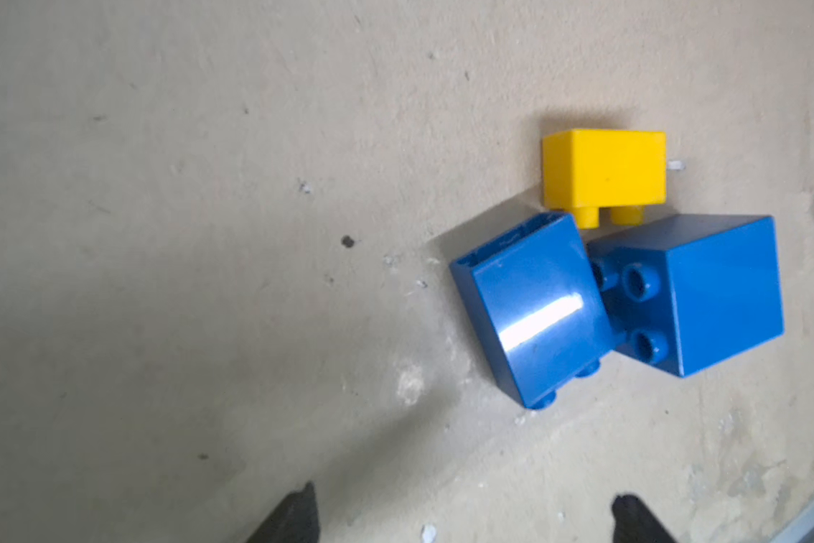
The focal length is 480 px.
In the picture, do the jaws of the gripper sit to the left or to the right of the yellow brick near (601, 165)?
left

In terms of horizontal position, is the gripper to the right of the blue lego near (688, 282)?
no

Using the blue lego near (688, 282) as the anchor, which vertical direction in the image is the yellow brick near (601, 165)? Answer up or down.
up

